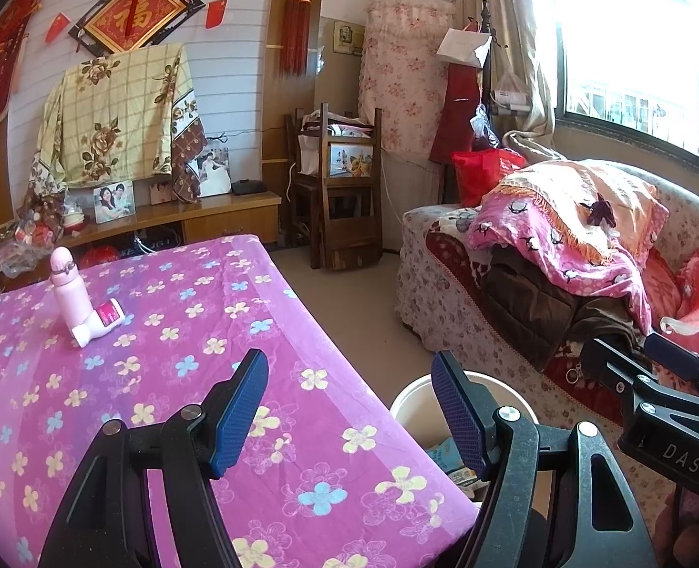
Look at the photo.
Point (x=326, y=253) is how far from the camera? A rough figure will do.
1.6 m
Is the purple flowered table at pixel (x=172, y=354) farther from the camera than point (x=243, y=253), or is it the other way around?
point (x=243, y=253)
